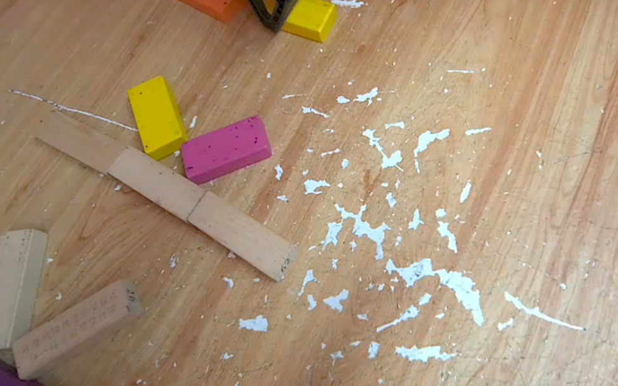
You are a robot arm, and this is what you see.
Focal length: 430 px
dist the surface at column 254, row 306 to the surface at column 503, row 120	21.8 cm
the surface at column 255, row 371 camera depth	28.4 cm
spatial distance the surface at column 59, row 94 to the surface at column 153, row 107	9.9 cm
